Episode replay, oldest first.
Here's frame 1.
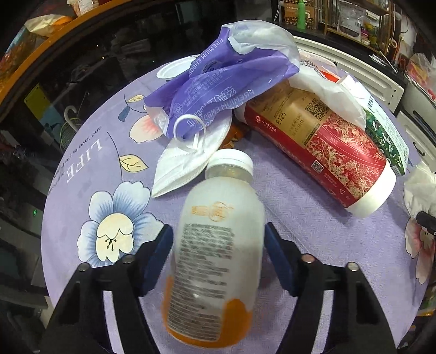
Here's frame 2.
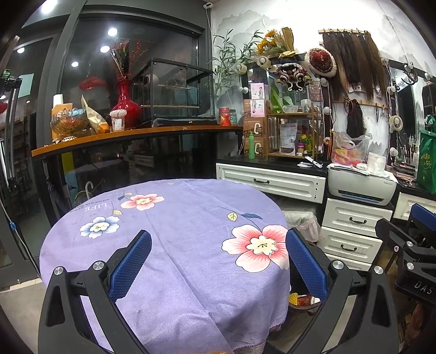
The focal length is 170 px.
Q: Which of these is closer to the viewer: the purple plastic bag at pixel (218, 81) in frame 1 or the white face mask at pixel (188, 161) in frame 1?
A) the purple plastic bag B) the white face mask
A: A
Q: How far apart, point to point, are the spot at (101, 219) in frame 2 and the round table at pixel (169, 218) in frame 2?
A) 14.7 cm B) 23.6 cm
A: B
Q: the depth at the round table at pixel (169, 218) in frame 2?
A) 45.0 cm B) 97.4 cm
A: A
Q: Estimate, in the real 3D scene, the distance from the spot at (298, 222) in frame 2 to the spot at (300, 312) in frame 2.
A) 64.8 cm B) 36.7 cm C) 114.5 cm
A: A
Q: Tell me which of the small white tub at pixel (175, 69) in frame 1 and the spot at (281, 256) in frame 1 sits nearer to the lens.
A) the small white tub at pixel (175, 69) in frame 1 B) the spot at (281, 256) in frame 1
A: B
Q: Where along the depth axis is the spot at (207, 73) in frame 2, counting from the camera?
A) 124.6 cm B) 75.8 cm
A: A
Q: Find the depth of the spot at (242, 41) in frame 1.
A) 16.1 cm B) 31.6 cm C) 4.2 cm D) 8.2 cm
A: D
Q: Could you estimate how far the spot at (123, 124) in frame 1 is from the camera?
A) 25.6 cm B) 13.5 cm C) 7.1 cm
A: A
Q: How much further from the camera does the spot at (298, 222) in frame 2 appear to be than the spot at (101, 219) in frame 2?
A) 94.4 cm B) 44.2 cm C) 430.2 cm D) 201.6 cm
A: B
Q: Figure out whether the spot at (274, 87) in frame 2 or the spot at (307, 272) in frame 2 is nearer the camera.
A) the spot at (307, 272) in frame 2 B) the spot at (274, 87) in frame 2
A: A
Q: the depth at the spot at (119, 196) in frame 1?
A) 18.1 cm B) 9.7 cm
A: A
